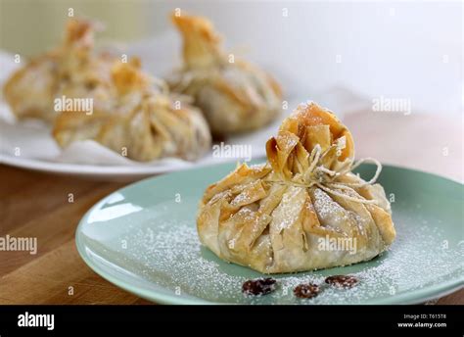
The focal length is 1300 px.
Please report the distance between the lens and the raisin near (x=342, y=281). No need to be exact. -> 21 inches, roughly.
